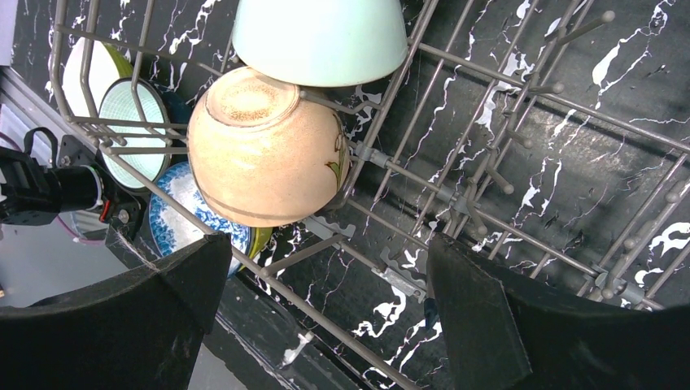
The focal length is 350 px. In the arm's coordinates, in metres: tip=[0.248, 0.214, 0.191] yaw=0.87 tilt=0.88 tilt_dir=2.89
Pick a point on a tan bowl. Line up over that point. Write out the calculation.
Tan bowl: at (269, 156)
Going straight down, the gripper lands at: (427, 200)
Gap right in the picture ~ -0.059 m
Gap up in the picture ~ 0.037 m
Picture right, in the arm's axes = (cos(yaw), sin(yaw)) = (cos(0.87), sin(0.87)) = (0.645, 0.764)
Picture up, in the arm's axes = (-sin(yaw), cos(yaw)) = (-0.764, 0.645)
Move = gap right * picture right + gap up * picture up = -0.059 * (0.645, 0.764) + 0.037 * (-0.764, 0.645) = (-0.066, -0.021) m
Goal = tip + move = (0.248, 0.214) + (-0.066, -0.021) = (0.182, 0.193) m
Length of the move = sqrt((-0.066)**2 + (-0.021)**2) = 0.069 m
Lined up before the move (within 0.02 m)? 0.069 >= 0.02, so no
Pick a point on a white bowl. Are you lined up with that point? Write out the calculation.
White bowl: at (315, 42)
Going straight down, the gripper lands at: (427, 200)
Gap right in the picture ~ -0.035 m
Gap up in the picture ~ 0.101 m
Picture right, in the arm's axes = (cos(yaw), sin(yaw)) = (cos(0.87), sin(0.87)) = (0.645, 0.764)
Picture up, in the arm's axes = (-sin(yaw), cos(yaw)) = (-0.764, 0.645)
Move = gap right * picture right + gap up * picture up = -0.035 * (0.645, 0.764) + 0.101 * (-0.764, 0.645) = (-0.100, 0.038) m
Goal = tip + move = (0.248, 0.214) + (-0.100, 0.038) = (0.148, 0.252) m
Length of the move = sqrt((-0.100)**2 + 0.038**2) = 0.107 m
Lined up (within 0.02 m)? 0.107 >= 0.02, so no
